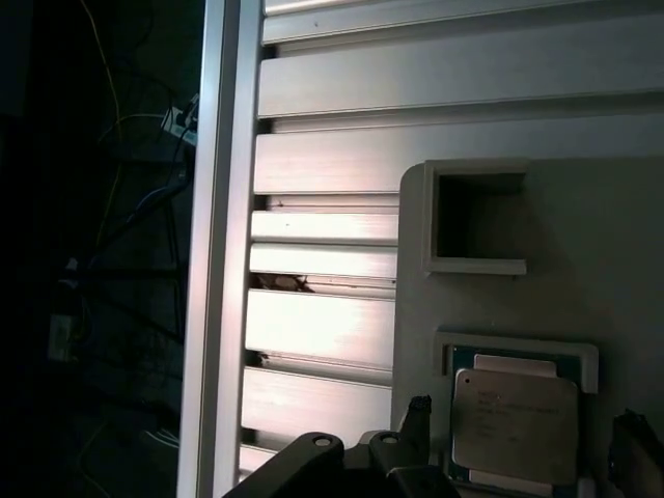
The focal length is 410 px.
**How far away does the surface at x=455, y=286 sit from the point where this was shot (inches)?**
6.6 inches from the camera.

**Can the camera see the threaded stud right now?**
no

